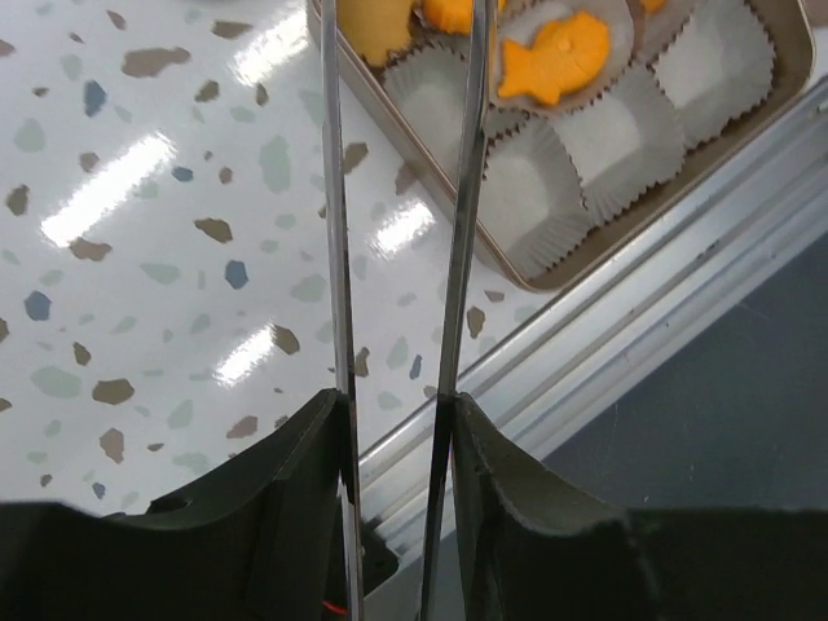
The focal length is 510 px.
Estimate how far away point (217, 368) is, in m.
0.287
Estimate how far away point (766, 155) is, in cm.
31.7
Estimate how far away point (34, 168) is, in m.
0.239
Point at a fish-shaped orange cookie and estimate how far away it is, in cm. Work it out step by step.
Location: (567, 54)
Opposite edges: (500, 85), (609, 38)
Apparent span = √((609 - 500)² + (85 - 38)²) = 119 px
Physical span ≈ 6.0 cm
Depth = focal length · physical span / apparent span = 510 · 6.0 / 119 = 25.7 cm
